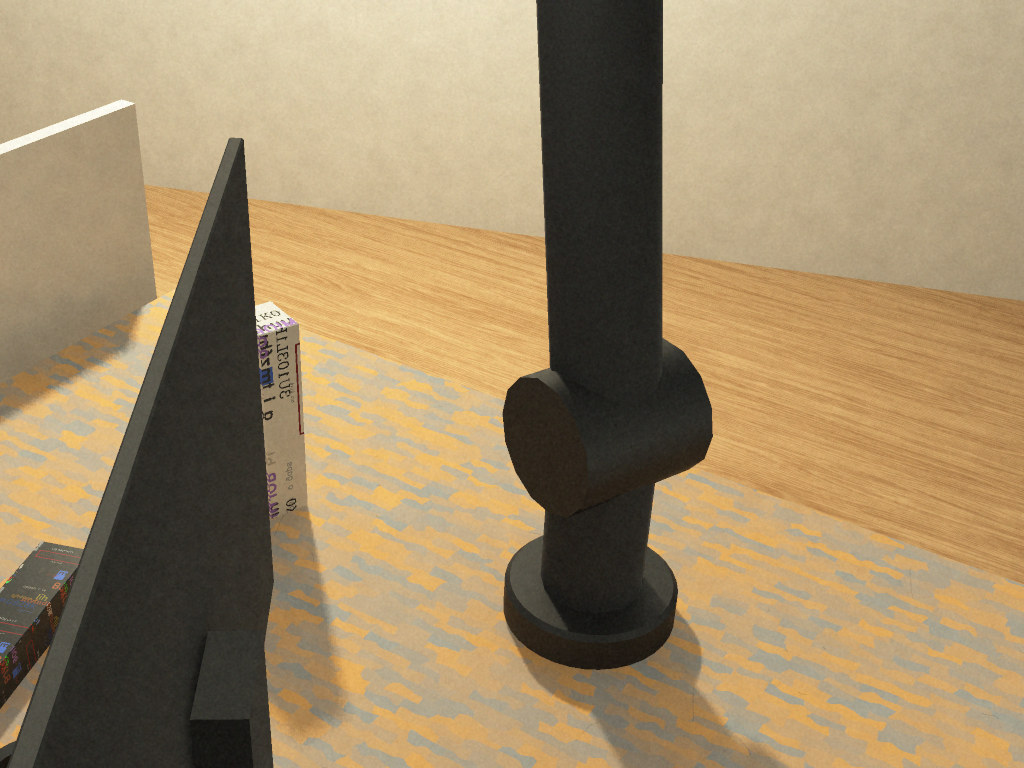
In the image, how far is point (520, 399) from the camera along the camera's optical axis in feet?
3.036

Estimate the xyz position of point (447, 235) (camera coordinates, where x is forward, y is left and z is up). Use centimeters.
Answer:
(328.7, 16.3, 37.5)

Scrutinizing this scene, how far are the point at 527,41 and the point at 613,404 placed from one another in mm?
2312

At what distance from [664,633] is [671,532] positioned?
149 mm

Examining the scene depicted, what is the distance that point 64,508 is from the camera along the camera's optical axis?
1.123m

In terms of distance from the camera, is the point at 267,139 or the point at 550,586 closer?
the point at 550,586

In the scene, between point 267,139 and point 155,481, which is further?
point 267,139

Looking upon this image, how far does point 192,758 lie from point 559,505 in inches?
15.70

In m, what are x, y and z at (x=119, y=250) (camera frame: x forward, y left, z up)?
(1.452, 0.438, 0.149)

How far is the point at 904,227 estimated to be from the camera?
10.129 ft

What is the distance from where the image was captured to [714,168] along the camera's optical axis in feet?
10.213

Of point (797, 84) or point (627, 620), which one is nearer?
point (627, 620)

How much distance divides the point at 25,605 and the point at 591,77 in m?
0.567

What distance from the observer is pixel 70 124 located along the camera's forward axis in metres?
1.344

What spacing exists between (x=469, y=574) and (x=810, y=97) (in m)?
2.193

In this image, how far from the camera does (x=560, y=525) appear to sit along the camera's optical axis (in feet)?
3.151

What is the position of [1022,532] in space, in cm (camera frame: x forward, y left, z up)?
(233.8, -91.8, -26.7)

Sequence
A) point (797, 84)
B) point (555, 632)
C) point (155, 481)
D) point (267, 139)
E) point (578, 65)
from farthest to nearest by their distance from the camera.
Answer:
point (267, 139) → point (797, 84) → point (555, 632) → point (578, 65) → point (155, 481)

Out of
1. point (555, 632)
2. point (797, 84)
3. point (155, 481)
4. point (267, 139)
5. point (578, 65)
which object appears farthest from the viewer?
point (267, 139)

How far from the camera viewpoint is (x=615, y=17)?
789 mm

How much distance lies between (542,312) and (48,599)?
2058mm

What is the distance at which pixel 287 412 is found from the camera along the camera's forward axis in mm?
1080

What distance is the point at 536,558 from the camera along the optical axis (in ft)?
3.408
